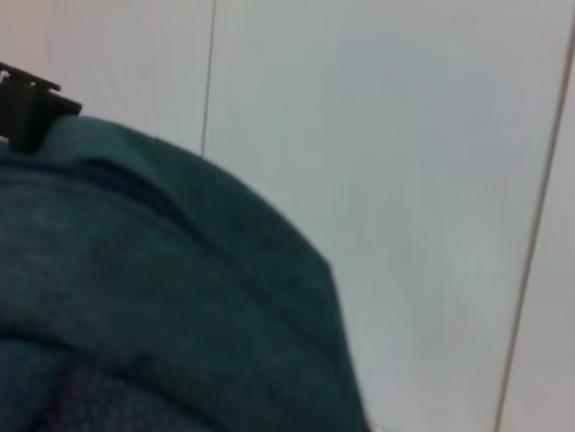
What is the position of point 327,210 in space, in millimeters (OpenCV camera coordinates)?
(30, -4, 526)

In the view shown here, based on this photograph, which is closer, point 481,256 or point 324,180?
point 481,256

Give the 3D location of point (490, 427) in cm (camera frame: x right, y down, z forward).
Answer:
(12.3, 12.9, 41.7)

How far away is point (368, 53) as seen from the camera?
49.3cm

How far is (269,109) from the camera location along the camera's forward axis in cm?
58.6

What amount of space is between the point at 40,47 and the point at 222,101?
43.3 cm

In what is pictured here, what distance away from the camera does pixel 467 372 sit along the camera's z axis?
1.402ft

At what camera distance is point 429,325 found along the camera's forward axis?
44.8 centimetres

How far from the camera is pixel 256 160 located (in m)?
0.60

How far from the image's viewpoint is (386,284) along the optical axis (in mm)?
474

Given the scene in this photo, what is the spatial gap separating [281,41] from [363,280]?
0.21 m

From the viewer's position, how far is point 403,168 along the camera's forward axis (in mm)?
465

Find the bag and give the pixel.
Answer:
(141, 332)

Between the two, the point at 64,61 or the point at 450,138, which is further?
the point at 64,61

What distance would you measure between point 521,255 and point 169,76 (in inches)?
16.92

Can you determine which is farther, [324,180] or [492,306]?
[324,180]

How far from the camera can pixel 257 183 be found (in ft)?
1.96

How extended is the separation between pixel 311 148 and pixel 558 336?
0.24 m
